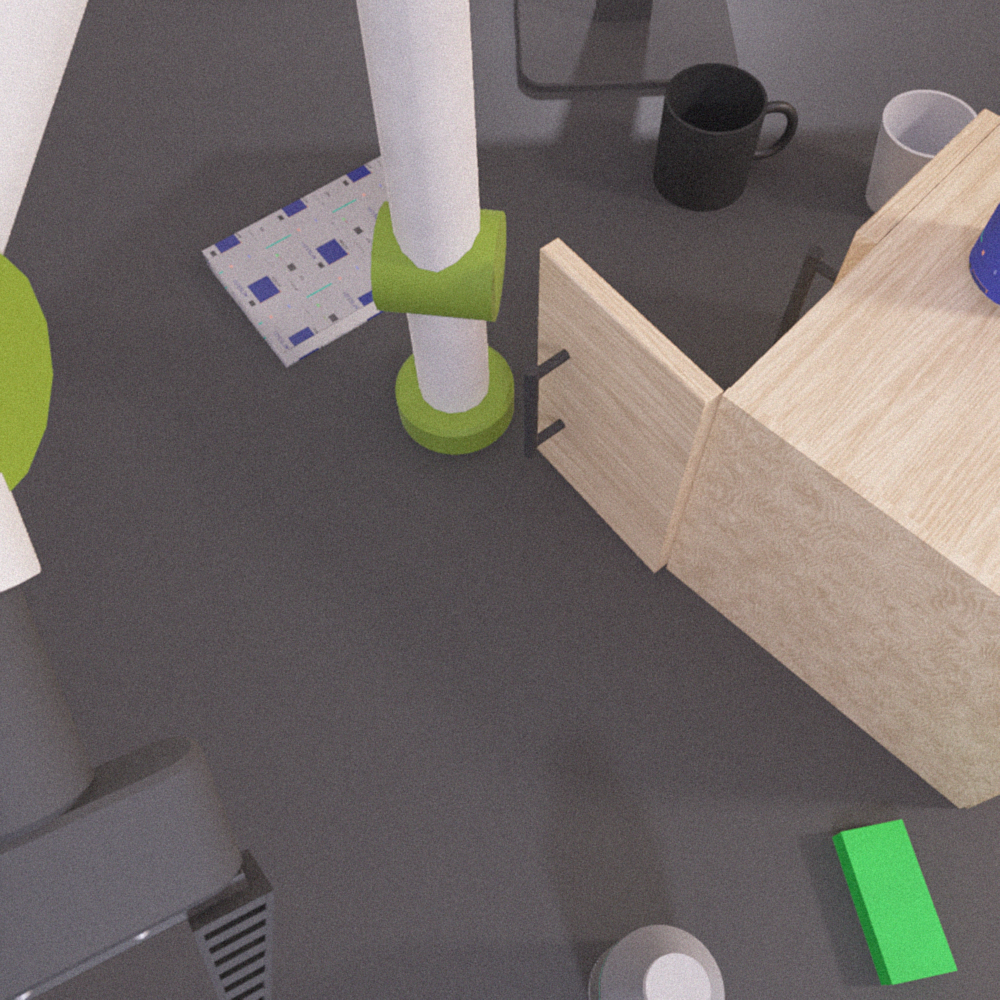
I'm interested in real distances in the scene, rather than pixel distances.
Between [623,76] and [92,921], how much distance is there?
91.8 centimetres

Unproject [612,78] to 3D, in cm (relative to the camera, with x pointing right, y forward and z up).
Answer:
(11.2, 98.2, 42.1)

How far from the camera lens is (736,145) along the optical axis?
33.31 inches

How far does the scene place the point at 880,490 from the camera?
50.9 cm

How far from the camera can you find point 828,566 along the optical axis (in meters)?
0.577

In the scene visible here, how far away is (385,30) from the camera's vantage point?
47.9 cm

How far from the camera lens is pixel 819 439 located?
0.524 m

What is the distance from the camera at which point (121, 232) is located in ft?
3.005

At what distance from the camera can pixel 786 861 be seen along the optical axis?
2.136ft

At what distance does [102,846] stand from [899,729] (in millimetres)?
528

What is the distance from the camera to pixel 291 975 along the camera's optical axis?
2.054 feet

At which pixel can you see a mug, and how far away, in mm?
[708, 156], 854 mm

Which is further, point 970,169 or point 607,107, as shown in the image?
point 607,107

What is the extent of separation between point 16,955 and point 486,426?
1.786 feet

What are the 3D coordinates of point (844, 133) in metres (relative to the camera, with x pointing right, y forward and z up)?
(0.334, 0.954, 0.356)

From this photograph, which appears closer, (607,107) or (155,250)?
(155,250)

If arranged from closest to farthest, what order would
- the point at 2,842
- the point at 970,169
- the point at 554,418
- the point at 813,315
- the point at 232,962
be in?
the point at 2,842, the point at 232,962, the point at 813,315, the point at 970,169, the point at 554,418

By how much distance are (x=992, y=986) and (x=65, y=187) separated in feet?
3.277

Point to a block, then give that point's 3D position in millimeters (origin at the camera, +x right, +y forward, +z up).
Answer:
(893, 903), at (247, 618, -254)
